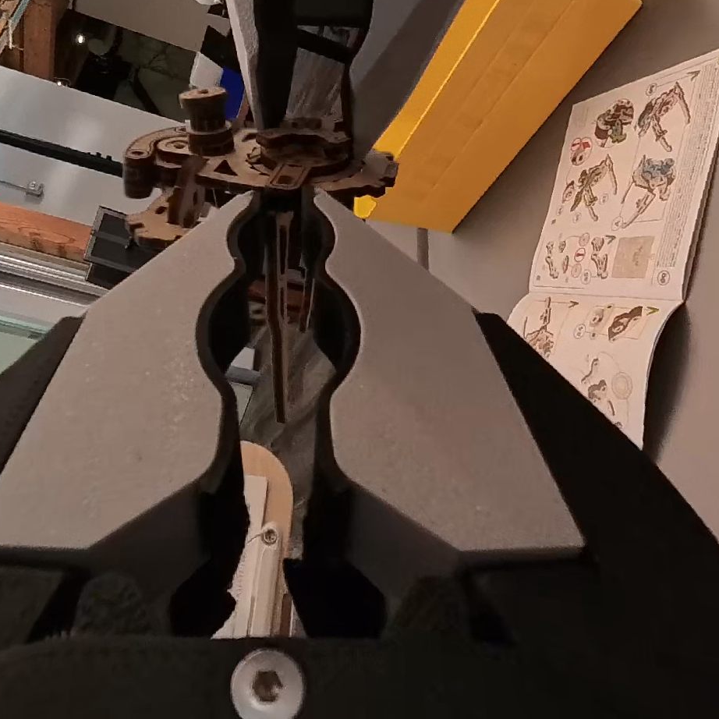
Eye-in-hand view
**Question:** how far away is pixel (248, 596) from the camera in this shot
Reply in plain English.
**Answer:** Pixel (248, 596) is at a depth of 485 mm.

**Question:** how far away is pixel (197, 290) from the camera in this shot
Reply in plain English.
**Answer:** Pixel (197, 290) is at a depth of 98 mm.

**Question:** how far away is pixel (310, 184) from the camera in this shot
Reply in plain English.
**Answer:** Pixel (310, 184) is at a depth of 148 mm.

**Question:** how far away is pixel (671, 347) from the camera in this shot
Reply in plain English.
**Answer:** Pixel (671, 347) is at a depth of 370 mm.

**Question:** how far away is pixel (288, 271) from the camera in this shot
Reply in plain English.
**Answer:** Pixel (288, 271) is at a depth of 151 mm.

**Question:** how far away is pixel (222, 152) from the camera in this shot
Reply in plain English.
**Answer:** Pixel (222, 152) is at a depth of 158 mm.

